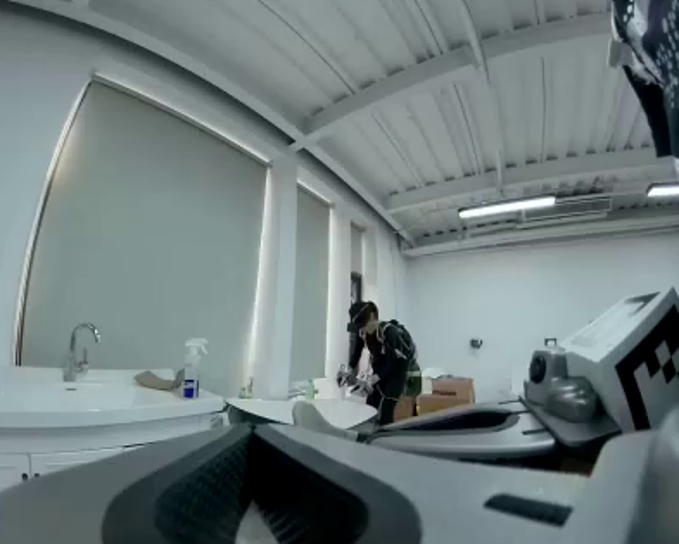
Input: Say the depth of the point at <405, 272>. I need it in cm.
Output: 433.5
Input: Which lies at a shorter distance from the camera: the point at <168, 370> or the point at <68, 227>?
Output: point at <68, 227>
Input: What's the distance from my viewpoint to the point at <265, 90>? I need it in cm.
Output: 187.3
Input: For my depth test, please say which of the point at <417, 161> and the point at <14, 380> is the farther object.
Output: point at <417, 161>
